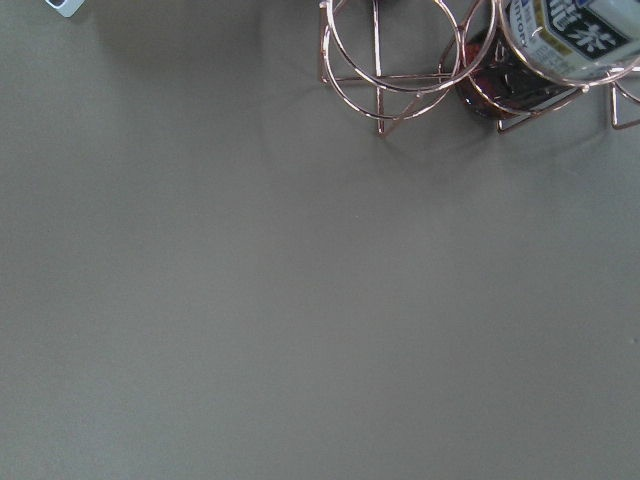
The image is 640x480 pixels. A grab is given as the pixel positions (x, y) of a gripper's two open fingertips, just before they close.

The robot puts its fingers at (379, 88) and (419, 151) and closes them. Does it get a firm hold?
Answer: Yes

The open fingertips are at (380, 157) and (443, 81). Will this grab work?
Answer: No

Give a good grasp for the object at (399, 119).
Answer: [[397, 96], [418, 133]]

